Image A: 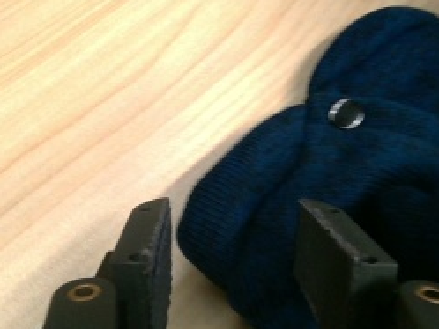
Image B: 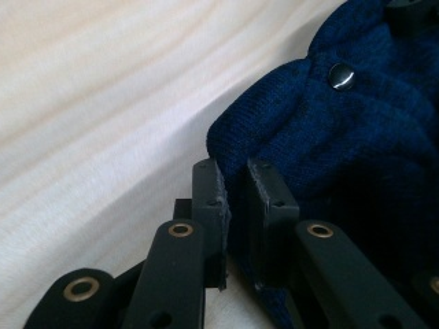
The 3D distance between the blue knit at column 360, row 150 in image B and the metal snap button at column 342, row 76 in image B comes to 3.6 cm.
